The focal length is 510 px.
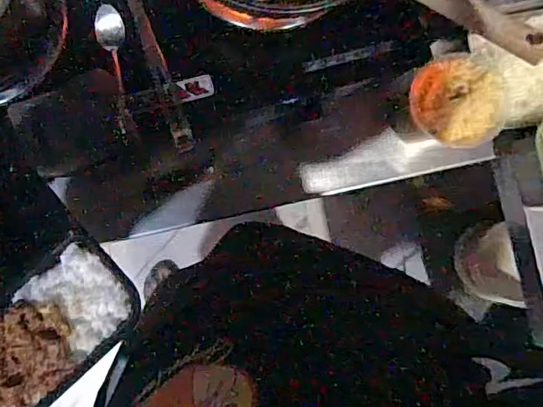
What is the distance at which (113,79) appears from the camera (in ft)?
2.080

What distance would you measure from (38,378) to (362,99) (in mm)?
540

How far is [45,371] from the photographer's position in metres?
0.404

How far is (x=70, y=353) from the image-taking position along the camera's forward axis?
16.14 inches

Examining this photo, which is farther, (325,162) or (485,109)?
(325,162)

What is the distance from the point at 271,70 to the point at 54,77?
0.294m

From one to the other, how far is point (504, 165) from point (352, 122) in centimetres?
22.3

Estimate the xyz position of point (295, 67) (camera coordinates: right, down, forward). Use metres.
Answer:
(0.029, -0.188, 0.707)

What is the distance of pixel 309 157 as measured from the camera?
29.60 inches

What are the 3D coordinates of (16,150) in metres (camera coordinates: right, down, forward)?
(-0.325, -0.068, 0.591)

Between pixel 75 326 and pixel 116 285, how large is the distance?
1.89 inches

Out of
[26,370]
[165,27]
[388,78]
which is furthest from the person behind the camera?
[388,78]

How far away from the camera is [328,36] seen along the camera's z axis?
27.40 inches

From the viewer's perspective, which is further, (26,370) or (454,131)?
(454,131)

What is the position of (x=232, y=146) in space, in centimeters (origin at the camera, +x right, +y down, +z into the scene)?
(-5.8, -8.2, 71.9)

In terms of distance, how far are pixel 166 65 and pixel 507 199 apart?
516 mm

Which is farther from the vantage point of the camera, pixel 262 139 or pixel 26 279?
pixel 262 139

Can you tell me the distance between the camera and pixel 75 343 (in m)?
0.413

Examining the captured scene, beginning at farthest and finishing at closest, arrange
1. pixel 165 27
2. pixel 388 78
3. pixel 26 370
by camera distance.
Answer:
pixel 388 78 → pixel 165 27 → pixel 26 370

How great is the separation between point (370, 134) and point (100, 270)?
0.458 metres

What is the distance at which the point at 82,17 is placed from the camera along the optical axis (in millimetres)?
607

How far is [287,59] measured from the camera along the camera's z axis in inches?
27.60

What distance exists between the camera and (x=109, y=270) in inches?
16.82
